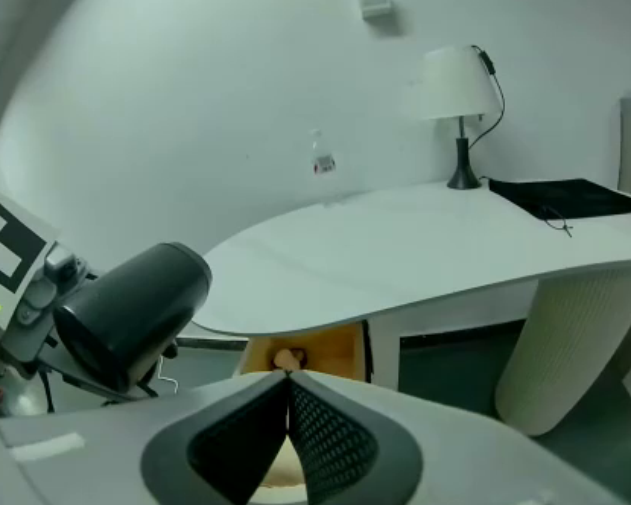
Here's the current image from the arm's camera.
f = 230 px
Operator: How far into the scene is point (265, 285), counting from the camera? Give it in centimetres. No need to be exact. Format: JSON
Robot: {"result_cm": 37}
Operator: Estimate depth: point (123, 326). Give it in centimetres. No need to be exact. Format: JSON
Robot: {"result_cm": 11}
Operator: Point to a lamp. Format: JSON
Robot: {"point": [453, 79]}
